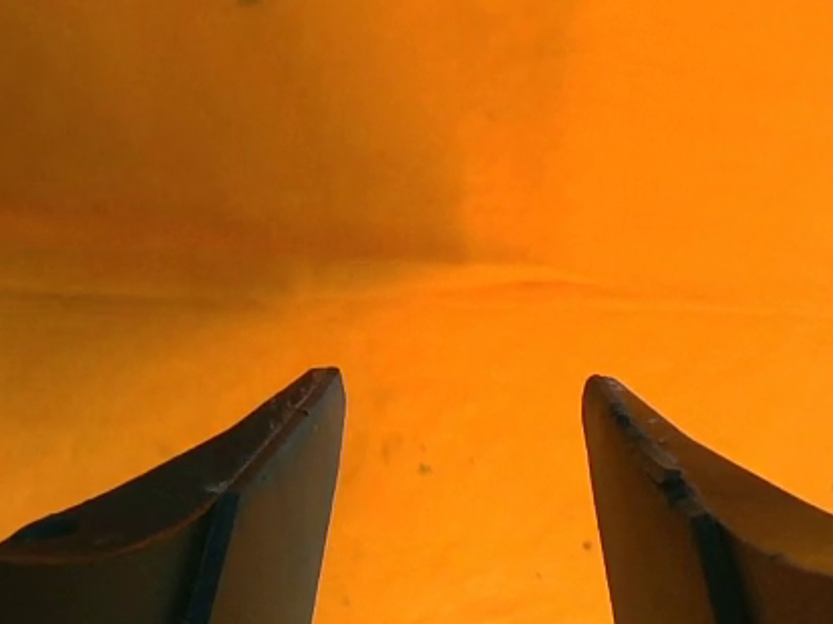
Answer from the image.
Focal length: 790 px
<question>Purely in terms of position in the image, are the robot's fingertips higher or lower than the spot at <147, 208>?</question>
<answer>lower</answer>
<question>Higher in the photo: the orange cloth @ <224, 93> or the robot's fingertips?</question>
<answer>the orange cloth @ <224, 93></answer>
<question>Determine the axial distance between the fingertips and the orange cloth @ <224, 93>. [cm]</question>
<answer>3.3 cm</answer>
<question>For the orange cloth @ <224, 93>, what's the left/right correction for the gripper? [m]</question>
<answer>left 0.042 m</answer>
